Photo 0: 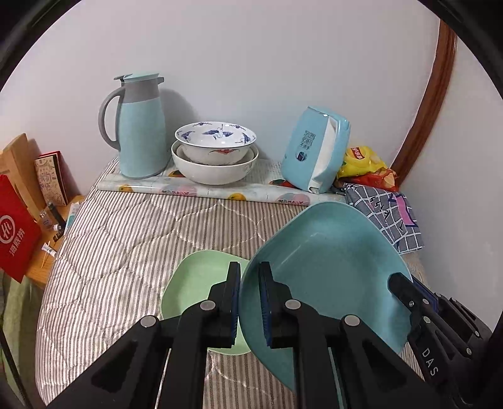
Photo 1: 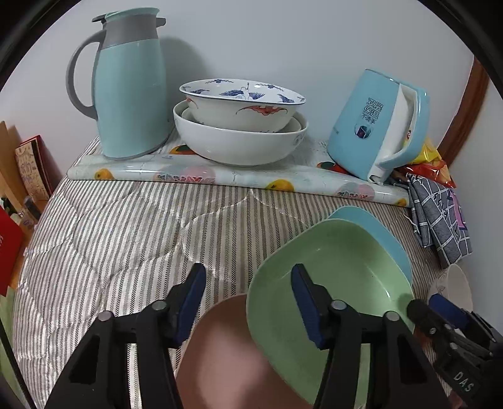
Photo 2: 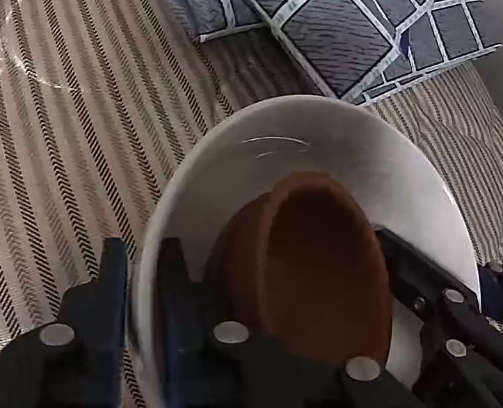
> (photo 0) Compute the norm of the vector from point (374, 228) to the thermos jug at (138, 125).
42.9 cm
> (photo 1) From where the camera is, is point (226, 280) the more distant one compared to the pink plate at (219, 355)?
yes
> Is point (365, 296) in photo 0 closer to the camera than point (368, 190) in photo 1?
yes
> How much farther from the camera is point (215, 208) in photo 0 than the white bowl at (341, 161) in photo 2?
23.5 cm
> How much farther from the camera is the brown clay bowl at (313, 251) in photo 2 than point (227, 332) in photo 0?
7.4 cm
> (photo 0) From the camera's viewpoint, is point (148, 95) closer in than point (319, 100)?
yes
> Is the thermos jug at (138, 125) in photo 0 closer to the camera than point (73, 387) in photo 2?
no
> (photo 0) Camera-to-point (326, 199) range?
43.0 cm
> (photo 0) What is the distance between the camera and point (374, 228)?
14.4 cm
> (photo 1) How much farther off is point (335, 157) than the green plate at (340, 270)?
16.0 cm
